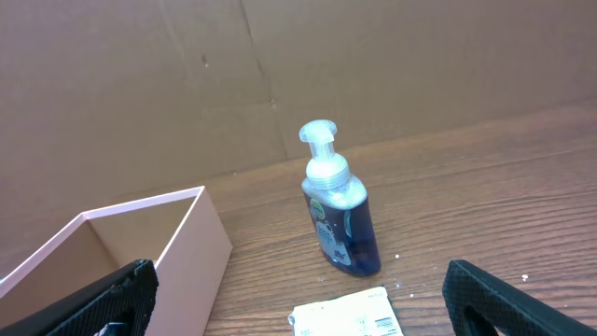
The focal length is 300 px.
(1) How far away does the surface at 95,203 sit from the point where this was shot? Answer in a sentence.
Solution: The surface at 95,203 is at a depth of 72.0 centimeters.
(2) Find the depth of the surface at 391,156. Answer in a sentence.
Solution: In camera coordinates, the surface at 391,156 has a depth of 55.2 centimeters.
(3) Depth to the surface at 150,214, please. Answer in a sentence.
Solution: Seen from the camera, the surface at 150,214 lies at a depth of 40.4 centimeters.
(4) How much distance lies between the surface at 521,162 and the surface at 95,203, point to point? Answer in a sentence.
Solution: The segment joining the surface at 521,162 and the surface at 95,203 has a length of 86.2 centimeters.
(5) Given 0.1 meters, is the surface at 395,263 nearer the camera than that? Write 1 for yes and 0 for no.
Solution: 0
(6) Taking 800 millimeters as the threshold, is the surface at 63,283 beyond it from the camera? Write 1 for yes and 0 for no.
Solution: 0
